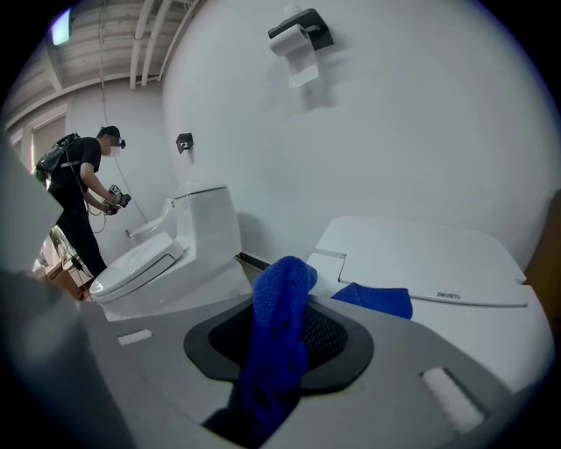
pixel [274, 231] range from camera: 66.8 cm
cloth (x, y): [279, 343]
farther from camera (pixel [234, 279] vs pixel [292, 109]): pixel [234, 279]
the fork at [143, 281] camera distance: no fork in this image
